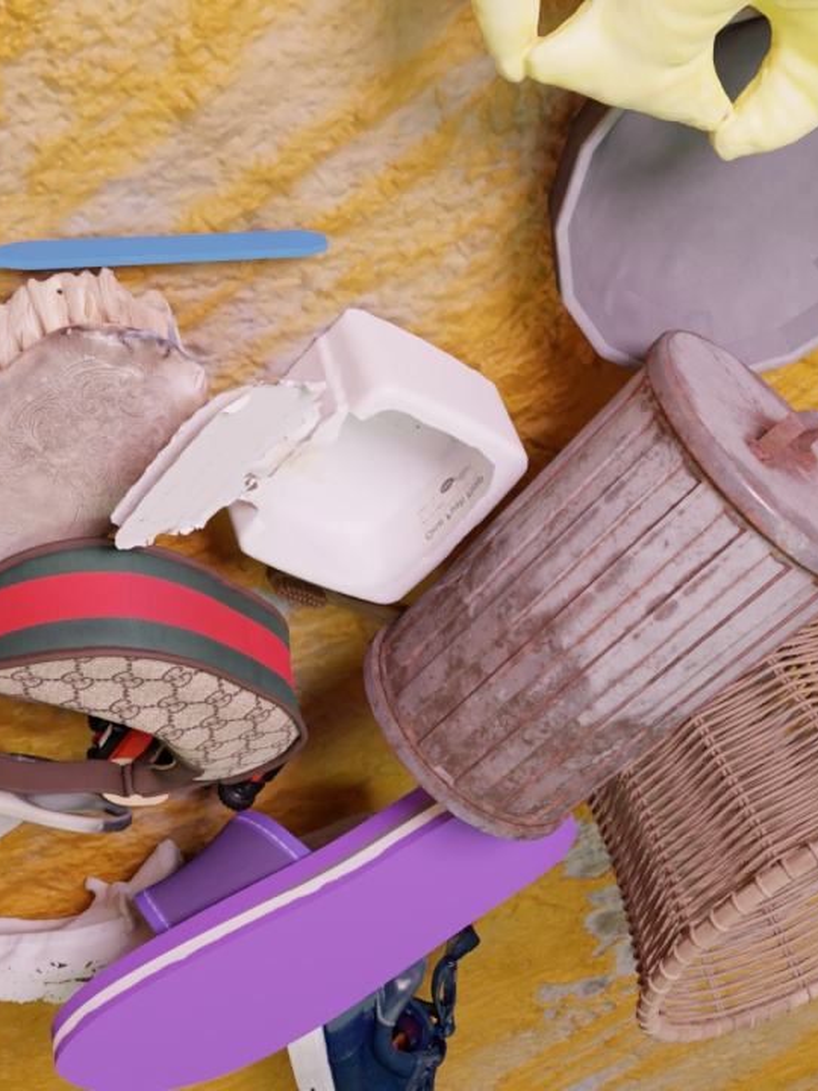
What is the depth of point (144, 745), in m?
0.66
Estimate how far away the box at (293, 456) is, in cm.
56.6
